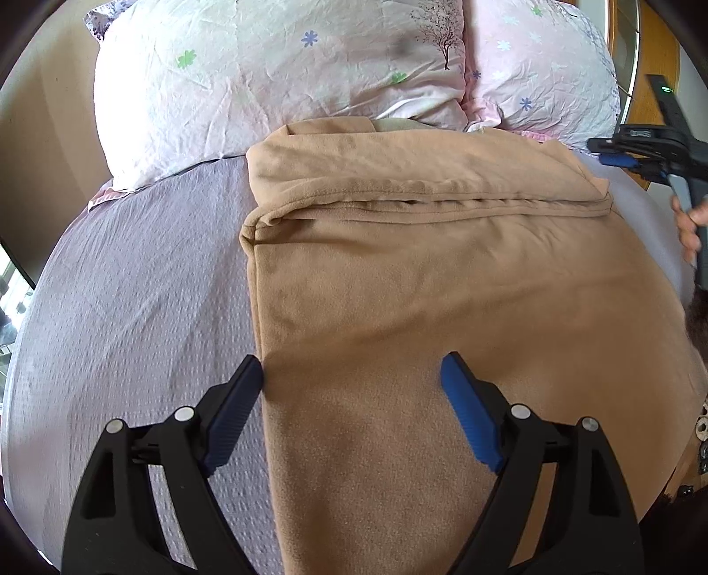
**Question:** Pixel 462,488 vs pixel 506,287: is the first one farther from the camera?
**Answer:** nope

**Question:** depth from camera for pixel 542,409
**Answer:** 106 mm

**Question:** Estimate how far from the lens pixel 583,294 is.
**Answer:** 152 mm

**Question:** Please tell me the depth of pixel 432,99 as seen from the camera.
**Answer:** 282 mm

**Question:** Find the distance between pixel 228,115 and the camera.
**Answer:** 222 mm

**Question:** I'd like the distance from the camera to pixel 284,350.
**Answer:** 129 mm

